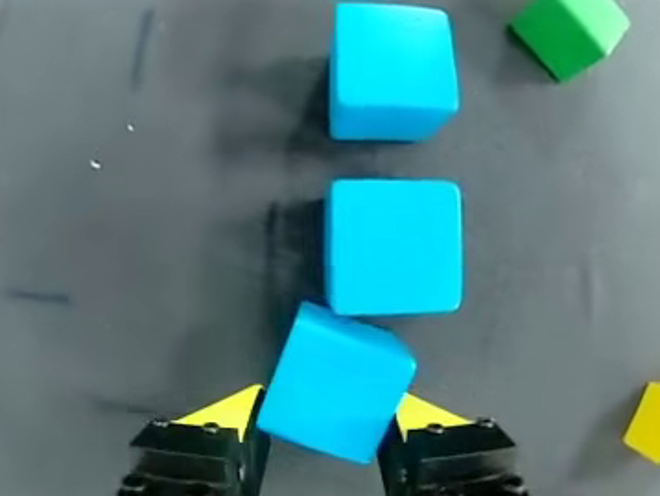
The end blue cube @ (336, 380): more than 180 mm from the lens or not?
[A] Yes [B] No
B
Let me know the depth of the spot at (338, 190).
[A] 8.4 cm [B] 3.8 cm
A
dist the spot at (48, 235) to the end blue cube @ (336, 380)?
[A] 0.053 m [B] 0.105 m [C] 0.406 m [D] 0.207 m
B
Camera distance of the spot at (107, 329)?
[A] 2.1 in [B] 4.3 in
B
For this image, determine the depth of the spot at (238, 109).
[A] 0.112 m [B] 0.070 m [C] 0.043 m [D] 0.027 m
A
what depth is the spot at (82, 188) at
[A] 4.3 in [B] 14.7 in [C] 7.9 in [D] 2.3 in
A
